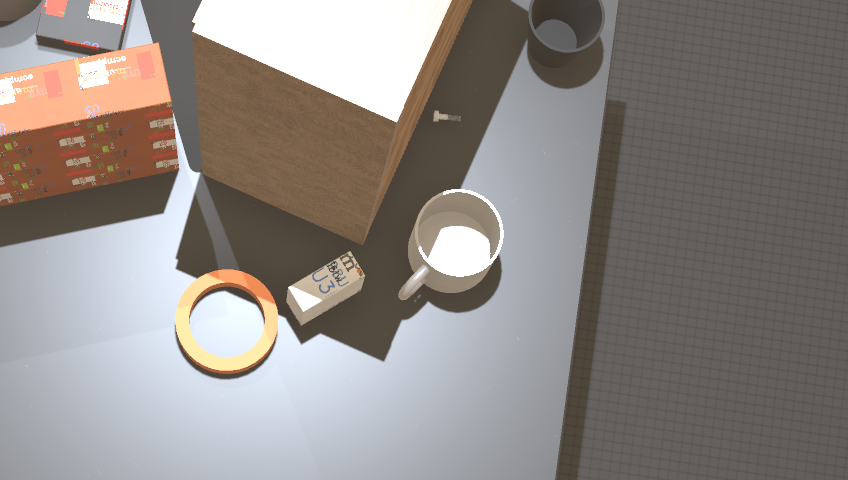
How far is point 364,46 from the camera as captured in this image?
187.5cm

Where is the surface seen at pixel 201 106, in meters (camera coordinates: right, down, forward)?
(-0.201, -0.120, 2.099)

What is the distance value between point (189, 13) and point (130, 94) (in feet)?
1.070

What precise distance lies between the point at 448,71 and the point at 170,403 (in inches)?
17.65

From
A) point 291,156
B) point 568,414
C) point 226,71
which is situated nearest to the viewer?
point 226,71

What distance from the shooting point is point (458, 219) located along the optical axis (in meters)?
2.390

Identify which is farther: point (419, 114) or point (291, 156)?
point (419, 114)

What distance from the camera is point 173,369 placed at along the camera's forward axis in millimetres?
2342

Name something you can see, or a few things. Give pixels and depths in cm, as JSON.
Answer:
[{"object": "cup", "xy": [563, 29], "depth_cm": 243.7}]

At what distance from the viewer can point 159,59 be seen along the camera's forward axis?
2.112m

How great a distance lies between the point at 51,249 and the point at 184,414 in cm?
21.6

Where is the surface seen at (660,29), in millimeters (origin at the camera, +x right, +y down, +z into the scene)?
(337, -300, 3315)

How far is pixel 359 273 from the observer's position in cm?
228.5

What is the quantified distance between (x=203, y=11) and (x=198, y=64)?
9.6 centimetres

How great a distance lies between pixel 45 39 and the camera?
7.799ft

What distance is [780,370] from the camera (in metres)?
3.235

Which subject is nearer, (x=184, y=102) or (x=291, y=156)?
(x=291, y=156)

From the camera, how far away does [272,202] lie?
7.768 feet
